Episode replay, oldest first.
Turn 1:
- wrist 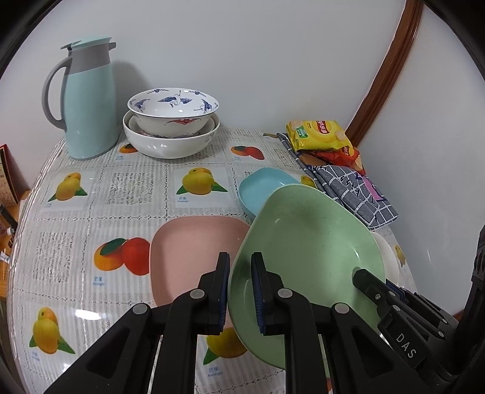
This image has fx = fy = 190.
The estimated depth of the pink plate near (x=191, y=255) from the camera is 23cm.
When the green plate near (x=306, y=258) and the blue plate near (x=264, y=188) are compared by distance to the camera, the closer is the green plate.
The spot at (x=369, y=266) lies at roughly 15cm from the camera.
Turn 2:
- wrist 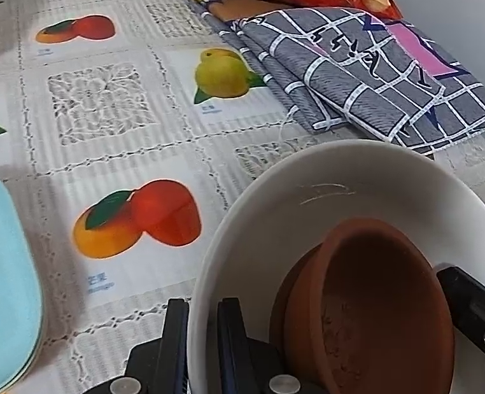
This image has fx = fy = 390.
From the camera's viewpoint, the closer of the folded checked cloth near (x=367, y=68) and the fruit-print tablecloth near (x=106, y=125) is the fruit-print tablecloth.
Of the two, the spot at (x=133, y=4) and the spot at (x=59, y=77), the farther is the spot at (x=133, y=4).
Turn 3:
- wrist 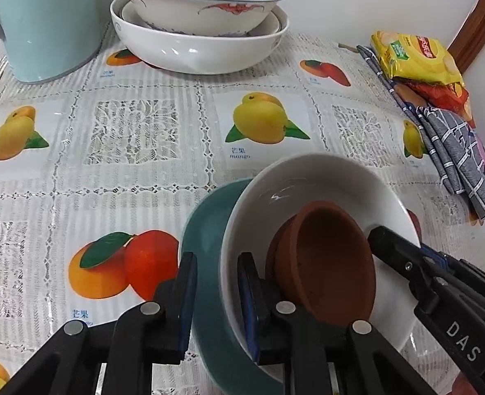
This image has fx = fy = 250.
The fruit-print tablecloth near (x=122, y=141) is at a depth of 19cm.
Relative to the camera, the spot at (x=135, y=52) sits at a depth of 20cm.
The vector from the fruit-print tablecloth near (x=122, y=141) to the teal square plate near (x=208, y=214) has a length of 11cm.
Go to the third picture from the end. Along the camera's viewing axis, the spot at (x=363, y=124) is 57cm out.
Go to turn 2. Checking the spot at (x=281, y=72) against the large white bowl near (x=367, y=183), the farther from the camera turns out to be the spot at (x=281, y=72).
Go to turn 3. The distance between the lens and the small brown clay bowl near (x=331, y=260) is 13cm.
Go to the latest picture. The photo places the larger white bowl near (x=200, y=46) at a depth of 18cm.
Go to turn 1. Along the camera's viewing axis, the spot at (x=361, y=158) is 64cm out.
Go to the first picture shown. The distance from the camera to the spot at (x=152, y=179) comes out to 29cm.
